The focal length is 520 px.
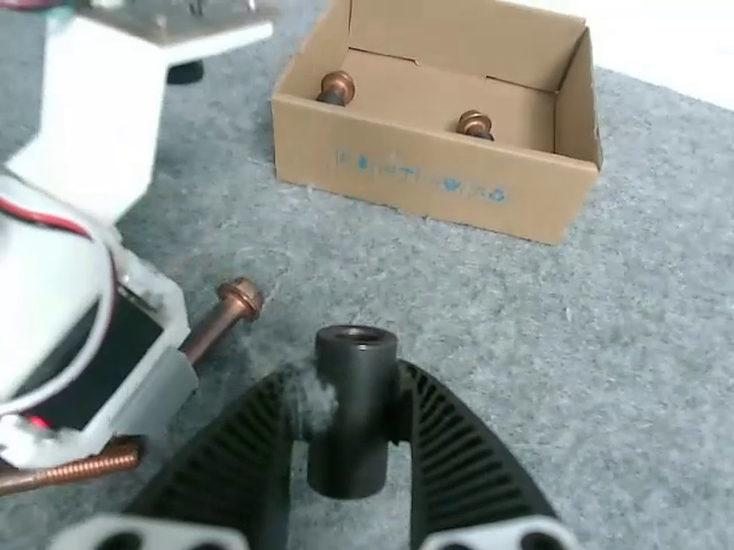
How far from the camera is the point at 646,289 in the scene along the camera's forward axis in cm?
25.7

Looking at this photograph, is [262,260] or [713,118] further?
[713,118]

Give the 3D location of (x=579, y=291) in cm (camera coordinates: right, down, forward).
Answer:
(9.7, 0.8, 25.0)

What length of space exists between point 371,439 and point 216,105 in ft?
0.817

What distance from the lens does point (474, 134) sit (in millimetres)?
295

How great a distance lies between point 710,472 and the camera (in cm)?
20.2

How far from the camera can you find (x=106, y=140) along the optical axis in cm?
10.9

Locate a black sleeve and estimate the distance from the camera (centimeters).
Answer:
(351, 430), 11.2 centimeters

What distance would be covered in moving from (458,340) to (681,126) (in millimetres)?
251

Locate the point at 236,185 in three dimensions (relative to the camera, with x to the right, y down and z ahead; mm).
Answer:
(-73, -46, 264)

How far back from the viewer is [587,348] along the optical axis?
0.230 meters

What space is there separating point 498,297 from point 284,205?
0.114 meters

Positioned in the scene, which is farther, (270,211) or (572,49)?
(572,49)

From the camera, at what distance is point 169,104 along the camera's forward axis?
0.296m

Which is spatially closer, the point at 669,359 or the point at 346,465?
the point at 346,465

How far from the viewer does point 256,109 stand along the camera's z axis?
0.304m

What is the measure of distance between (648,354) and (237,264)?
7.43 inches

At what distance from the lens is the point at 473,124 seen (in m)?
0.297
